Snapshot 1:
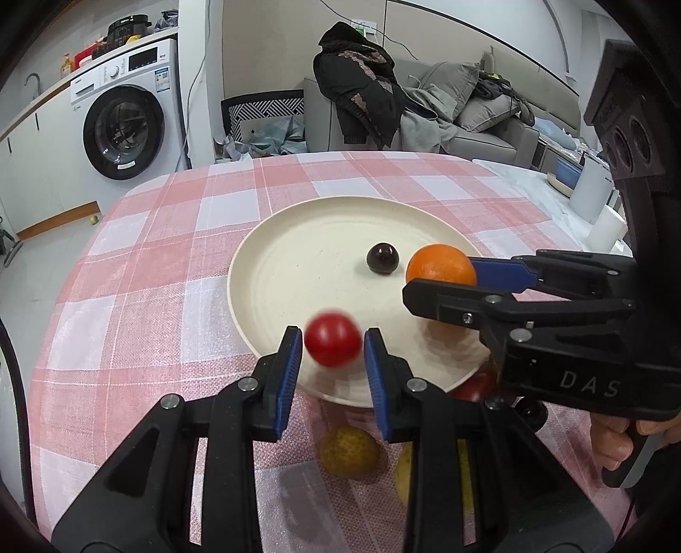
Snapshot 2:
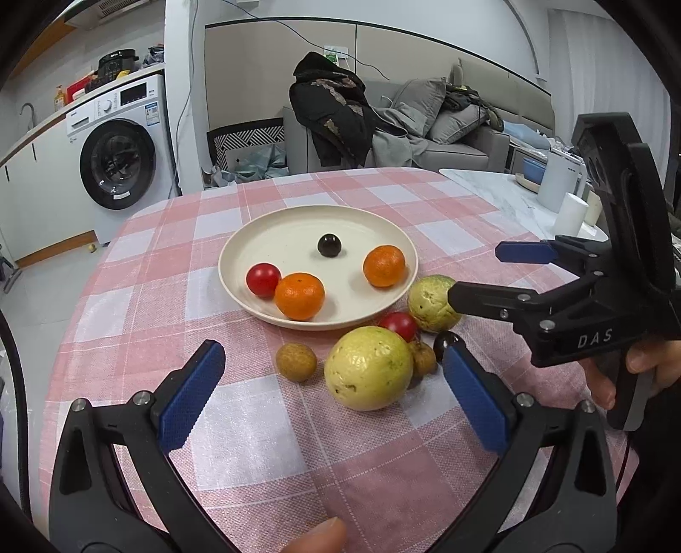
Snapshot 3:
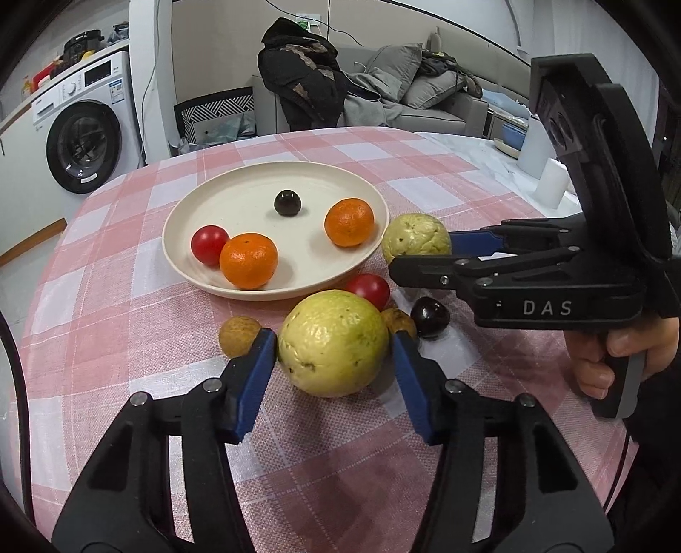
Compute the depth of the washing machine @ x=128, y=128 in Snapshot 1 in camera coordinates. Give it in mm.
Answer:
967
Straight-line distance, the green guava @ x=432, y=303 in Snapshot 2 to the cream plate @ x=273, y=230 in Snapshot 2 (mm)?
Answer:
207
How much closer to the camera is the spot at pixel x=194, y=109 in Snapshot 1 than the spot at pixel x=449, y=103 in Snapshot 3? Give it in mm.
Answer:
461
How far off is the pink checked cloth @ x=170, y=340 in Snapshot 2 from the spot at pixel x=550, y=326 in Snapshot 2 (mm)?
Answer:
259
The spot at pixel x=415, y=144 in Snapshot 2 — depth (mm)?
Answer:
1190
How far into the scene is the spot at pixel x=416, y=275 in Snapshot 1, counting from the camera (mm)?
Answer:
130
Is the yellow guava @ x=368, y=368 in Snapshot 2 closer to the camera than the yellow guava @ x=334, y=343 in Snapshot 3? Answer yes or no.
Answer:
no
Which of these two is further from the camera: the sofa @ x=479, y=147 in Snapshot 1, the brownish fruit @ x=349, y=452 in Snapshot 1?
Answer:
sofa
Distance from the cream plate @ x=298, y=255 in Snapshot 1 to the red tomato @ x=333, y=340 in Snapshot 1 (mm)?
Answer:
109
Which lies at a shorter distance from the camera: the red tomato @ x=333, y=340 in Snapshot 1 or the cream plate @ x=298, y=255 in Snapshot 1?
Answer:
red tomato
